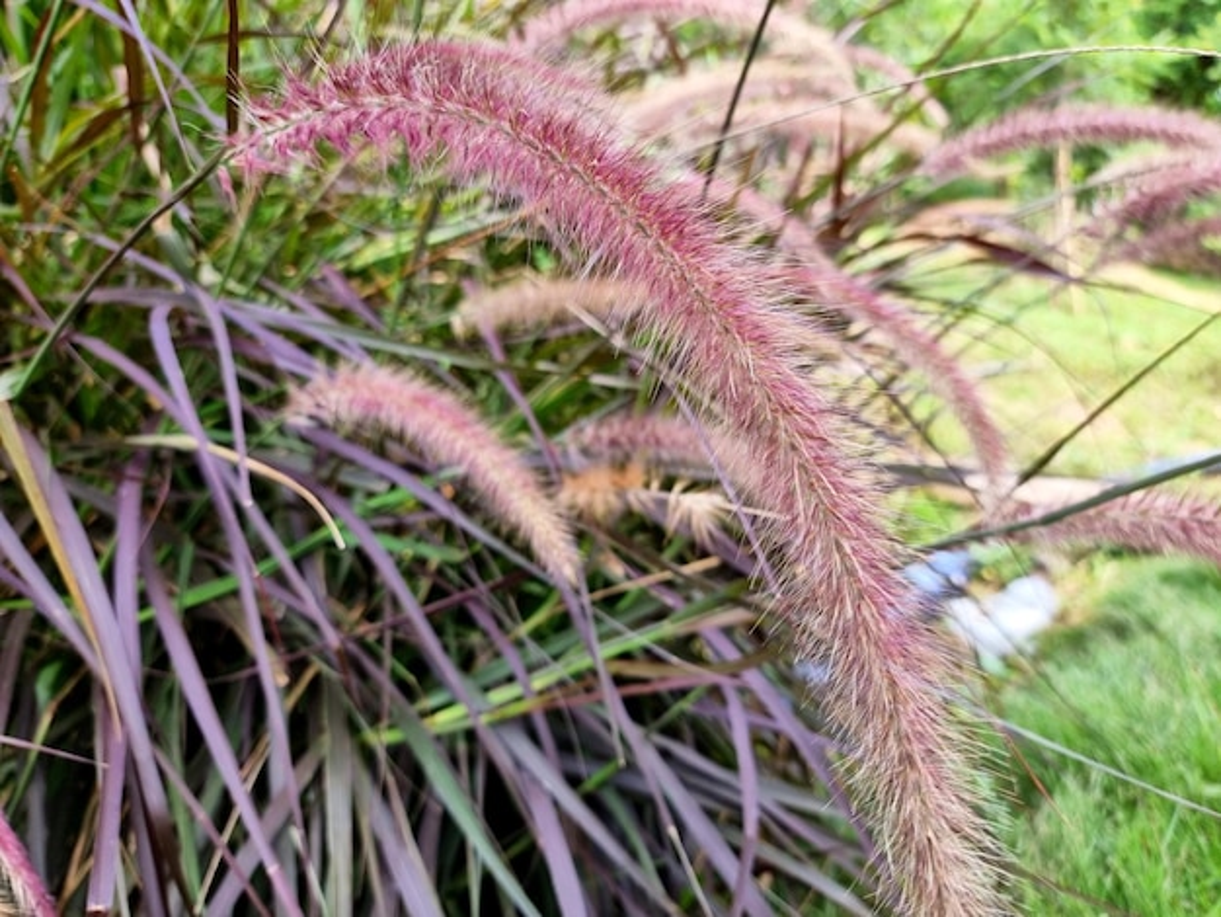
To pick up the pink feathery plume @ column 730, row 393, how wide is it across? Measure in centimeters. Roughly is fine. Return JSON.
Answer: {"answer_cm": 3}
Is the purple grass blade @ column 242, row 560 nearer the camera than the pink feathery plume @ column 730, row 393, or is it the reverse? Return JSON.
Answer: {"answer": "pink feathery plume"}
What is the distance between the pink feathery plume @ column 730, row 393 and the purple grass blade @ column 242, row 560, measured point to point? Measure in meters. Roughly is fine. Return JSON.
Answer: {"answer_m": 0.21}
